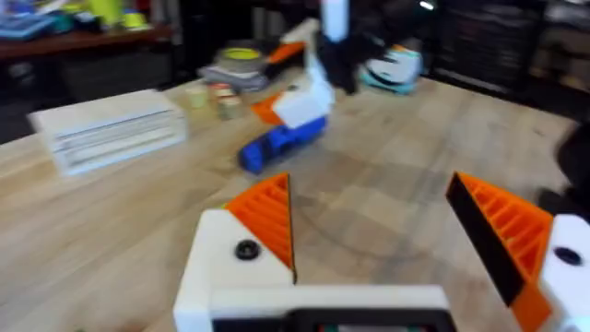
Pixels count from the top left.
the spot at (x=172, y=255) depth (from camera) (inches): 14.5
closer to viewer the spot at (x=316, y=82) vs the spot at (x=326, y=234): spot at (x=316, y=82)
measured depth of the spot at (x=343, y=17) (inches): 13.2
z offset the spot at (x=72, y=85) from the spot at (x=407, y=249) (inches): 90.5
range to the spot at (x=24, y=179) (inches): 17.7
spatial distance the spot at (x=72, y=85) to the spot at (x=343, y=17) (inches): 119.7
